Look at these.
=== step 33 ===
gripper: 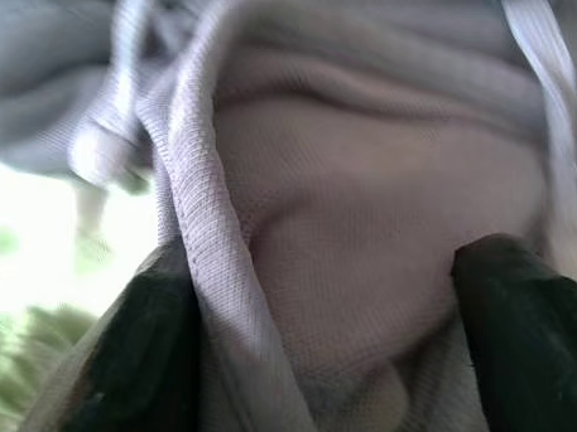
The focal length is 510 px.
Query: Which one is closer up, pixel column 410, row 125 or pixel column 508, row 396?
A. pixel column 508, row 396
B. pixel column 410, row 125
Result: A
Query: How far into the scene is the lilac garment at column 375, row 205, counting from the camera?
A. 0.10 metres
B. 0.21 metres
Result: A
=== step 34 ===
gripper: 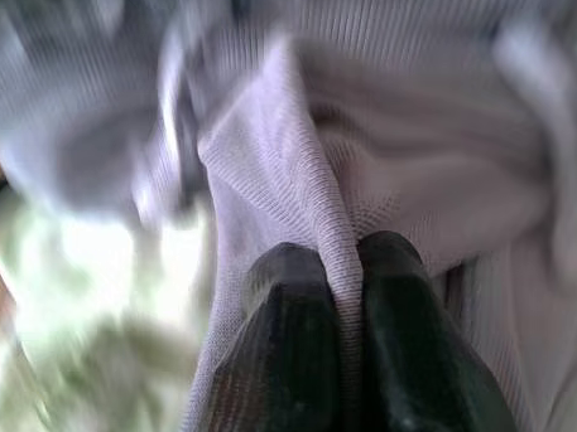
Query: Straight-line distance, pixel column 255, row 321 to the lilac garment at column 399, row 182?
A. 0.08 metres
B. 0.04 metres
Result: B
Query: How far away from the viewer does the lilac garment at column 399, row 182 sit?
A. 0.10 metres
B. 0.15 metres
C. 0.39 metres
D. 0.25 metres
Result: A
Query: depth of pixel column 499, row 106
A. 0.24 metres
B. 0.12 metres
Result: B
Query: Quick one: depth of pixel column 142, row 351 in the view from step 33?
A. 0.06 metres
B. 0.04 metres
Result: A
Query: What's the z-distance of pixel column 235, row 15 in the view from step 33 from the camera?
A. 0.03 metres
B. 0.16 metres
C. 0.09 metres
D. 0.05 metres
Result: C
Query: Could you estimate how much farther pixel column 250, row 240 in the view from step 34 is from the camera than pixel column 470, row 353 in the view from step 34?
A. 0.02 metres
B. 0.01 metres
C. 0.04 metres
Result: C
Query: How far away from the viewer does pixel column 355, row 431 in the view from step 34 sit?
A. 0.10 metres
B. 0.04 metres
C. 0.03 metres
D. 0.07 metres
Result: D
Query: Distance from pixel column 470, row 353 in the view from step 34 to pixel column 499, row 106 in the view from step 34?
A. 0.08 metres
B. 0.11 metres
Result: A
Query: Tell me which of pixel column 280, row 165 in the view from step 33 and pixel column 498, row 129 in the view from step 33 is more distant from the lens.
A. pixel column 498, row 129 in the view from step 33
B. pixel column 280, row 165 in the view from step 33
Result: A
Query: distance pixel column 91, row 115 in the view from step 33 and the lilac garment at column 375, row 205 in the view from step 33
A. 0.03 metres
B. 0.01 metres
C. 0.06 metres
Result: C
